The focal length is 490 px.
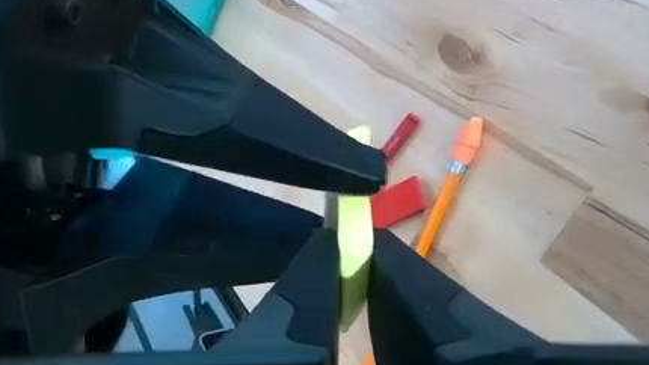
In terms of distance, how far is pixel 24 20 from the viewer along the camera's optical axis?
90mm

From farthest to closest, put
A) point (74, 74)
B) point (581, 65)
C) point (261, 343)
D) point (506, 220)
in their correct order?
point (506, 220) > point (581, 65) > point (74, 74) > point (261, 343)

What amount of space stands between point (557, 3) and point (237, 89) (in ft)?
0.651

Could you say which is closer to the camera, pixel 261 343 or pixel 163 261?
pixel 261 343

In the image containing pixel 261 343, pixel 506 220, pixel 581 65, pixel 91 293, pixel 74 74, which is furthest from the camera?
pixel 506 220

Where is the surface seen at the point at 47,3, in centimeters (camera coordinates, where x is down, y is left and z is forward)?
(-3.5, 5.4, 9.2)

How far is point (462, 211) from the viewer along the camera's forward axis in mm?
270

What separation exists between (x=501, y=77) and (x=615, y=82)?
54 mm

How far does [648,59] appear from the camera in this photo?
21.3cm

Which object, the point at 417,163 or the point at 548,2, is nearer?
the point at 548,2

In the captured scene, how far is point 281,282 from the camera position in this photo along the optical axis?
0.260 ft

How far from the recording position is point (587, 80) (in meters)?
0.229

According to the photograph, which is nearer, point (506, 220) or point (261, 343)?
point (261, 343)

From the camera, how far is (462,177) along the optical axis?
0.271 m

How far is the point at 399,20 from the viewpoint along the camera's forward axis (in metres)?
0.307

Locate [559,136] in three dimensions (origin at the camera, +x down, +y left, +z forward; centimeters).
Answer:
(-2.2, -11.2, 23.7)

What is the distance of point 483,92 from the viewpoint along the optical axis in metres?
0.265

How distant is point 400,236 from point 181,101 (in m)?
0.214

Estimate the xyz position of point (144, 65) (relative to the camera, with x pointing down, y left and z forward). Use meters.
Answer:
(-0.027, 0.041, 0.109)

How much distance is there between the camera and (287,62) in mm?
380

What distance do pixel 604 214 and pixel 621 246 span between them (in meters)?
0.015

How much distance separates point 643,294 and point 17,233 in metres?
0.233

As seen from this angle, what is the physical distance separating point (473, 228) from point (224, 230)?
0.166m
